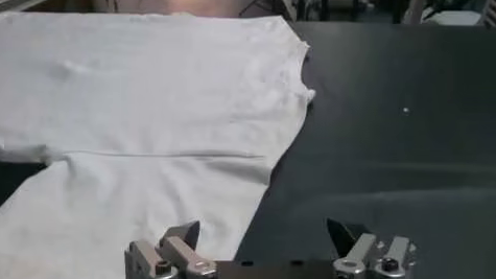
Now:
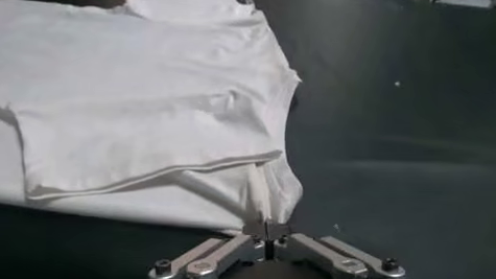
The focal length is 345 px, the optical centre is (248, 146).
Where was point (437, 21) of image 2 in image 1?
[434, 43]
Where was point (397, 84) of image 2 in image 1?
[405, 110]
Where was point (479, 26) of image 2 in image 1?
[477, 45]
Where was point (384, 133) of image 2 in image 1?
[400, 161]
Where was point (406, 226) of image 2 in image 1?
[436, 256]
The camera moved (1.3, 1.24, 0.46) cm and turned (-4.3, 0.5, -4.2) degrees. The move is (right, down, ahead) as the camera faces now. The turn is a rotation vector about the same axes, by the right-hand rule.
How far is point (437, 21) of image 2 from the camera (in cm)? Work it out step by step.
Match in image 1: (434, 43)
Lens distortion: small
Without the rotation = (434, 43) rotated by (4.3, -0.5, 4.2) degrees = (443, 29)
Disparity in y = 29 - 21 = 8 px, too small to triangulate
Estimated depth ≈ 54.6 cm
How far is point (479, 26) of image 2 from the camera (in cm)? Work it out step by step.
Match in image 1: (477, 45)
Lens distortion: small
Without the rotation = (477, 45) rotated by (4.3, -0.5, 4.2) degrees = (486, 34)
Disparity in y = 34 - 26 = 8 px, too small to triangulate
Estimated depth ≈ 54.1 cm
